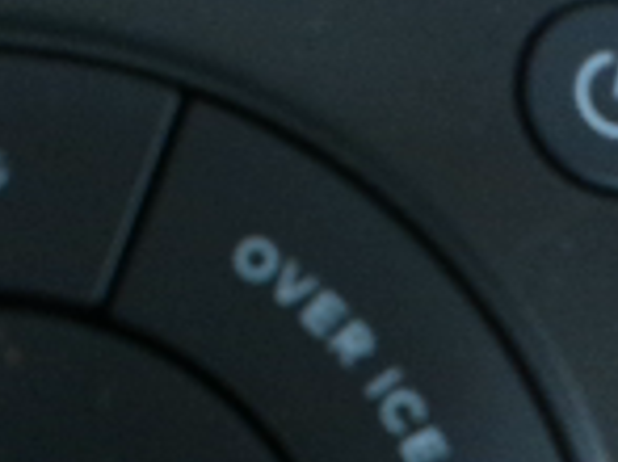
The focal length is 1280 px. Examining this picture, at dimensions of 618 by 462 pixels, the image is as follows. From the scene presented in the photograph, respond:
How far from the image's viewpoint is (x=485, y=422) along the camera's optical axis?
0.07 meters

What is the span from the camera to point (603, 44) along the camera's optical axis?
0.08 m

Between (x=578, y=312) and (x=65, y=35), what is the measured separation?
1.27 inches

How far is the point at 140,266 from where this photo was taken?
6.8 cm

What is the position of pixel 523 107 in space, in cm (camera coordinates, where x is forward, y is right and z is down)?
(7.4, 1.2, -0.7)

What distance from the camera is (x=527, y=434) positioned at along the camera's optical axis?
0.07 meters

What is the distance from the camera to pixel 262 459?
66 millimetres

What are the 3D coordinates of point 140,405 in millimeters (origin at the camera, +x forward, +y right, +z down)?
(66, -9, 9)

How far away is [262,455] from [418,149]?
0.77 inches

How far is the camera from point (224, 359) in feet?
0.22

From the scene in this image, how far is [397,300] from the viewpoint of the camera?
0.228 feet

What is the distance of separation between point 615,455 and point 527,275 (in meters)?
0.01

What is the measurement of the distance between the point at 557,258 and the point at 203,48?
23 millimetres

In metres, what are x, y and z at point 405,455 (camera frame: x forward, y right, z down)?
(0.067, 0.005, 0.012)

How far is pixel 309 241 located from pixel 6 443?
0.061 feet

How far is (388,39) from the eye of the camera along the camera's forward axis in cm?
7.4

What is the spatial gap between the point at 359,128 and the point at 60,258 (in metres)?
0.02

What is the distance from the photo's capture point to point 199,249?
0.225ft
